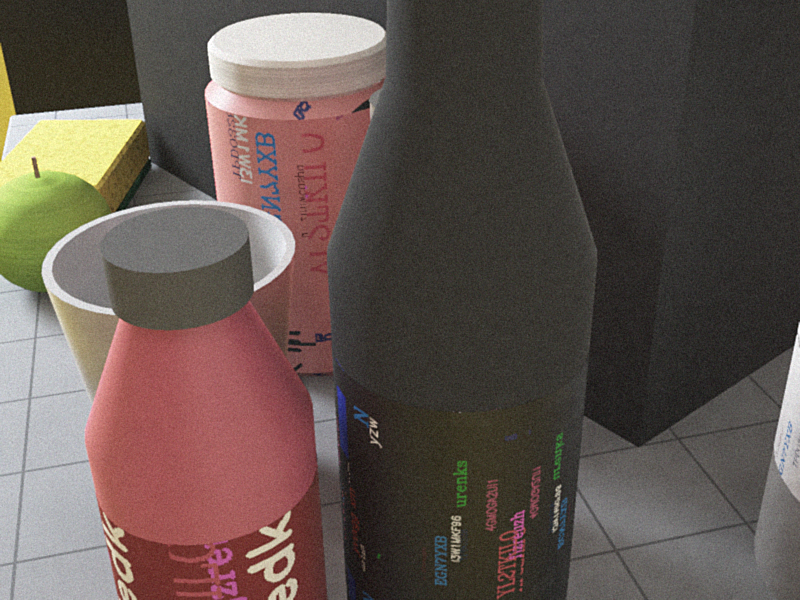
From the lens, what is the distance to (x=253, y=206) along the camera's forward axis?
388mm

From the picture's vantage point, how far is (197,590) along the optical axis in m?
0.224

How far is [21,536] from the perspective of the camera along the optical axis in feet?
1.142

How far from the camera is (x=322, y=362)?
418 millimetres

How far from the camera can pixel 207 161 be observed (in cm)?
57.7

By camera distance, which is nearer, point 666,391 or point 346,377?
point 346,377

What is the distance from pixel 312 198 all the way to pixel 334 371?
15.6 centimetres

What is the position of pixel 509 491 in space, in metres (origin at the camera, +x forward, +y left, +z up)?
(0.226, -0.024, -0.042)

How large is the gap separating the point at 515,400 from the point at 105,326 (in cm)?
14.1

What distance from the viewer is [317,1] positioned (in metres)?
0.445

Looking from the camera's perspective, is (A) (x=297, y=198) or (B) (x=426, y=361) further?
(A) (x=297, y=198)

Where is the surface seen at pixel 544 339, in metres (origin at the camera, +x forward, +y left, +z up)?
(0.210, -0.030, -0.008)

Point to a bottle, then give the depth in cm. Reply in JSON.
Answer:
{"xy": [200, 423], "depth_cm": 20.8}

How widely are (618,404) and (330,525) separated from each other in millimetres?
118

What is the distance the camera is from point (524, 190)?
7.86 inches

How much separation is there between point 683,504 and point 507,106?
0.209 metres

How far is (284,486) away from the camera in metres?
0.222

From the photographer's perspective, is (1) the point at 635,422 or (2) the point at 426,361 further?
(1) the point at 635,422
